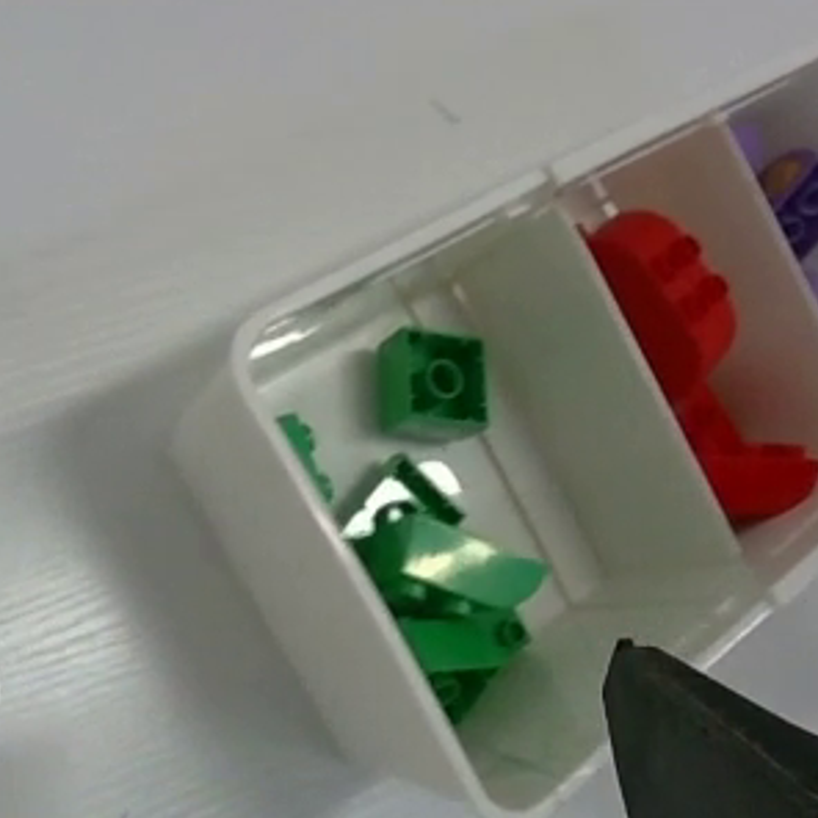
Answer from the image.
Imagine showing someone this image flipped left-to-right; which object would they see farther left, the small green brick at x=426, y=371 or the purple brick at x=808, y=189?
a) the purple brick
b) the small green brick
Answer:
a
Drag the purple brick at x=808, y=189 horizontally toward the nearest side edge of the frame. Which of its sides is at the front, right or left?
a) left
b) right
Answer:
b
